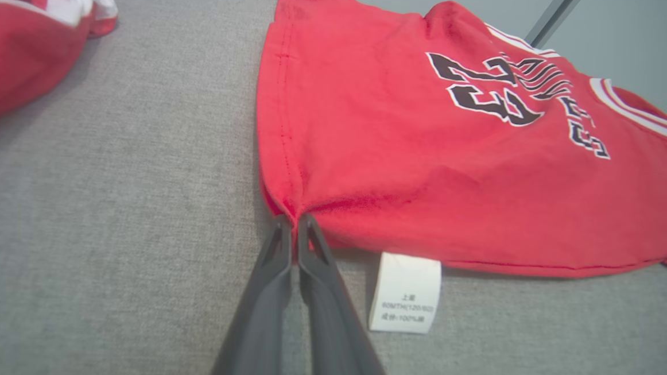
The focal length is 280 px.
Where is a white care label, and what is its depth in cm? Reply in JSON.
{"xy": [406, 293], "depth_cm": 11.4}
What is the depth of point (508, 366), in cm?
12.0
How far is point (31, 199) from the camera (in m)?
0.110
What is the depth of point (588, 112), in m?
0.241
